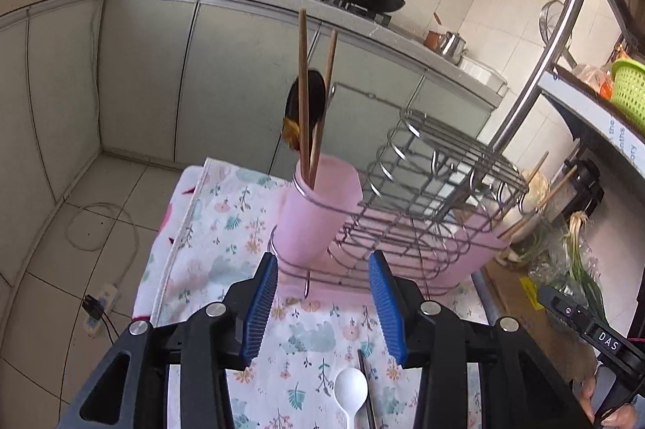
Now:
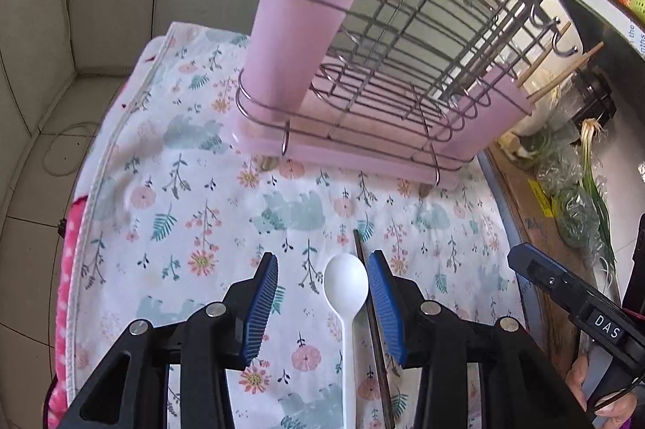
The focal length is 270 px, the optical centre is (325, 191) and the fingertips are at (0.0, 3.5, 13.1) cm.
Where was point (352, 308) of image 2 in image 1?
[354, 406]
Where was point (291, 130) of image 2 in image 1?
[311, 279]
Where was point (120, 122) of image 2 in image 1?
[171, 257]
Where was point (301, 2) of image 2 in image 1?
[320, 210]
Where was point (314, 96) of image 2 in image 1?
[329, 255]
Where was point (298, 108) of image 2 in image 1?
[317, 263]
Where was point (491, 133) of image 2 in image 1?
[473, 266]
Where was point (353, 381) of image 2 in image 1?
out of view
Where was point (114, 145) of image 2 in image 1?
[169, 279]
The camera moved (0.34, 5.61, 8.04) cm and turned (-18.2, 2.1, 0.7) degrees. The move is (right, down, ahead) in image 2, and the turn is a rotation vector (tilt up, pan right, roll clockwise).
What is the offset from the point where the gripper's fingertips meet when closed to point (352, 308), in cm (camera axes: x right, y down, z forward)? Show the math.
Same point in image 1: (354, 406)
Lens distortion: too large to triangulate
Depth by eye ≈ 20.5 cm
Right of the camera ≈ 2.2 cm
Down from the camera ≈ 9.6 cm
Offset = (right, down, depth) − fingertips = (2.2, 9.6, 20.5) − (0.0, 3.5, 13.1) = (2.2, 6.1, 7.4) cm
Is that point where the fingertips would close? no
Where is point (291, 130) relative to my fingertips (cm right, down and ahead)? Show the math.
Same point in image 1: (311, 279)
Lens distortion: too large to triangulate
Depth by eye ≈ 22.7 cm
Right of the camera = (x − centre x) × depth ÷ focal length = (291 − 325) × 22.7 ÷ 270 = -2.9 cm
Down from the camera = (y − centre y) × depth ÷ focal length = (130 − 191) × 22.7 ÷ 270 = -5.1 cm
Offset = (right, down, depth) − fingertips = (-2.9, -5.1, 22.7) − (0.0, 3.5, 13.1) = (-2.9, -8.6, 9.6) cm
Is that point where the fingertips would close? no
